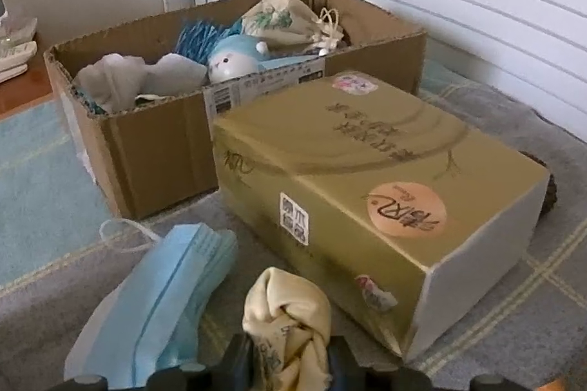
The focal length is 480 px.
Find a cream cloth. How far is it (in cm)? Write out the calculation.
Location: (287, 318)
Opposite edges: (256, 345), (327, 345)
Span in pixels = 327 - 256 = 71 px
Physical span ≈ 2.2 cm
Depth = focal length × physical span / span in pixels = 480 × 2.2 / 71 = 14.9 cm
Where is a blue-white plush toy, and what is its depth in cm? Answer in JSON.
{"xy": [236, 57], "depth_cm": 31.0}
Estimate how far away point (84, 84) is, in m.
0.296
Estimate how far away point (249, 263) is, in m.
0.235
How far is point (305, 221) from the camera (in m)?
0.199
